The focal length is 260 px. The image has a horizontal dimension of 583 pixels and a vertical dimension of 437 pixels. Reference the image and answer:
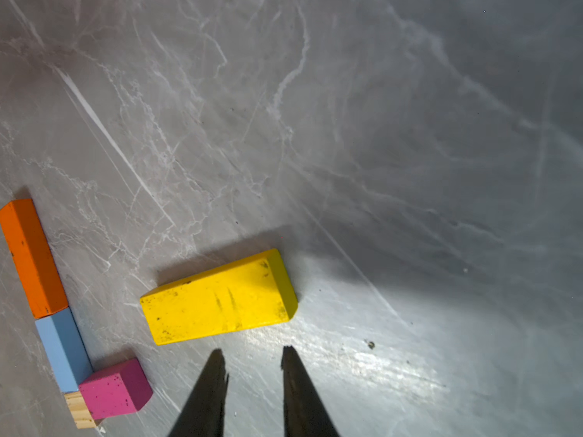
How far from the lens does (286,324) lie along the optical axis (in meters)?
0.135

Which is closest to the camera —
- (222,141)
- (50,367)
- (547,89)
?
(547,89)

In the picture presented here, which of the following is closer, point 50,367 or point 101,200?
point 101,200

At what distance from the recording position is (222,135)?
127mm

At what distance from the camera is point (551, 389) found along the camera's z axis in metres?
0.108

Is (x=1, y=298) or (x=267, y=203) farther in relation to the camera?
(x=1, y=298)

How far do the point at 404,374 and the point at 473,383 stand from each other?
2.4cm

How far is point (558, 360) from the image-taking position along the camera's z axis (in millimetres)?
106

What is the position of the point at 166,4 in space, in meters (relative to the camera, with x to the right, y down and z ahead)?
(-0.064, -0.102, 0.123)

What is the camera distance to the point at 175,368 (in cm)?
16.7

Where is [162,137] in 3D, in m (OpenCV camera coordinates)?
(-0.074, -0.043, 0.138)

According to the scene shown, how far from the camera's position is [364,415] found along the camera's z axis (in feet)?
0.429

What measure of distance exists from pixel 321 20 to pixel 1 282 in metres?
0.353

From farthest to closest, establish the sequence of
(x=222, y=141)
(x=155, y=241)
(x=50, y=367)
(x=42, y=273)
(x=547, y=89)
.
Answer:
(x=50, y=367) > (x=42, y=273) > (x=155, y=241) > (x=222, y=141) > (x=547, y=89)

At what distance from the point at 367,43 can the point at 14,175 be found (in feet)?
0.906

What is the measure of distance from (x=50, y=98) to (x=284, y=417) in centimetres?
23.0

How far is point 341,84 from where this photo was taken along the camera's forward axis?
0.108 metres

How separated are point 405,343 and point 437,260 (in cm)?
3.7

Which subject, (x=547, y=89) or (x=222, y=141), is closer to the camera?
(x=547, y=89)

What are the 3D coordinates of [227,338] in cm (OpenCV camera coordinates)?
(-3.8, 6.5, 14.8)

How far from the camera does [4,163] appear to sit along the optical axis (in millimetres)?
189

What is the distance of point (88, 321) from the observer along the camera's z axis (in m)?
0.188

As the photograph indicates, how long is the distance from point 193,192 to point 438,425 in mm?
151
